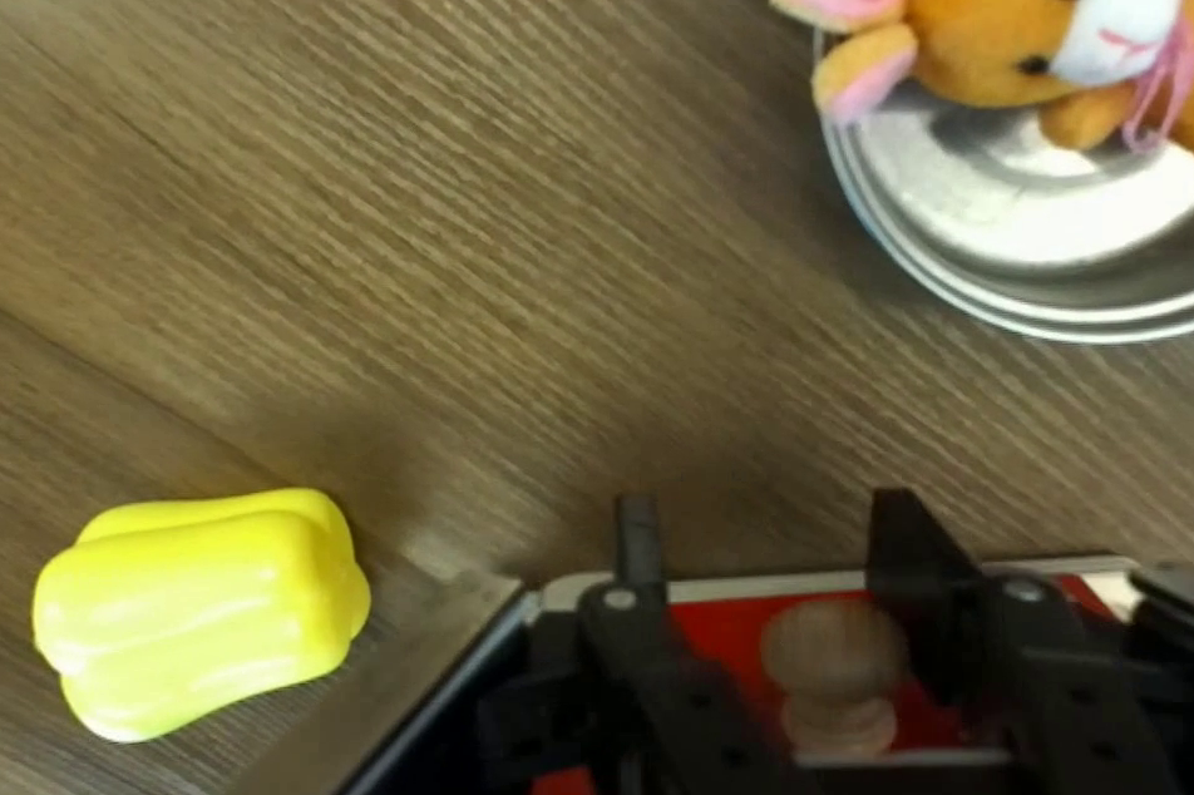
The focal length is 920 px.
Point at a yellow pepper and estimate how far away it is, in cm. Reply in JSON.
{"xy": [201, 615], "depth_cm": 18.4}
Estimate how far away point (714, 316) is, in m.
0.194
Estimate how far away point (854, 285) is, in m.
0.189
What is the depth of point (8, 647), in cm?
24.2
